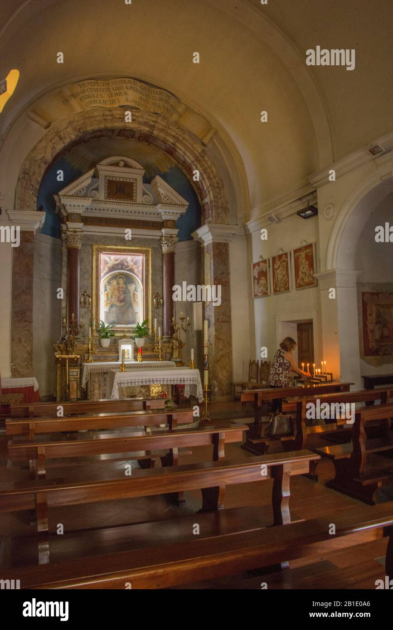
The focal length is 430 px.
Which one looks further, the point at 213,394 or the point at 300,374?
the point at 213,394

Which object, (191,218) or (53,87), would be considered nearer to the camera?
(53,87)

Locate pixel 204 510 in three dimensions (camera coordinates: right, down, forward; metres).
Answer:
(0.07, 1.58, 3.46)

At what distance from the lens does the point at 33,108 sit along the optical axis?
9703 millimetres

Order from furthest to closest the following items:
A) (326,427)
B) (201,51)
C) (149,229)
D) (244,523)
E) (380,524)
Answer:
(149,229), (201,51), (326,427), (244,523), (380,524)

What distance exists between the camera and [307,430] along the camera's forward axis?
5.11m

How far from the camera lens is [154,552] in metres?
1.84

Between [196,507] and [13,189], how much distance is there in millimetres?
8419

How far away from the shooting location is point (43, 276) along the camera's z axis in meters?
11.6

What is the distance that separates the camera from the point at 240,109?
1014 cm

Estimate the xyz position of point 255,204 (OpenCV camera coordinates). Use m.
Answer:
(1.54, -2.90, 11.18)

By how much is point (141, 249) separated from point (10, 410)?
7443 mm

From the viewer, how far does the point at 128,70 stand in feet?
33.3

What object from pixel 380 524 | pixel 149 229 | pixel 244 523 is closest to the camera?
pixel 380 524

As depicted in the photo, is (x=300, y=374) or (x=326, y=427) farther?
(x=300, y=374)

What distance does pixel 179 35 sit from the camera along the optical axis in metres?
9.00

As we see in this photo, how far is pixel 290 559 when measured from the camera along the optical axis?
1954 millimetres

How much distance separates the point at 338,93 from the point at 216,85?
3.29 metres

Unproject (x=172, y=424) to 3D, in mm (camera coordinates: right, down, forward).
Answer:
(-247, 1145, 4469)

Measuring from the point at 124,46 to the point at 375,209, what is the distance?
644 cm

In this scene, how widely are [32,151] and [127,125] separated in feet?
8.73

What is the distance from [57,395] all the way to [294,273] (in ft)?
21.4

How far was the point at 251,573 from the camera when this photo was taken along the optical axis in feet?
8.86
